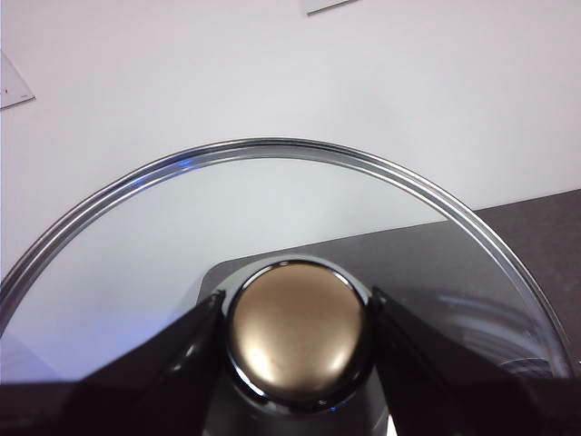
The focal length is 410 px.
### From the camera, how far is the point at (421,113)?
Approx. 75.6 cm.

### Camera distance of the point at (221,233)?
Approx. 81.8 cm.

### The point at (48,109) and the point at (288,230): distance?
Approx. 48.0 cm.

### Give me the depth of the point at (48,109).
Approx. 73.6 cm.

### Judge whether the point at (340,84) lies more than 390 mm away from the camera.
Yes.

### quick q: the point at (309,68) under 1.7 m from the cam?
Yes.

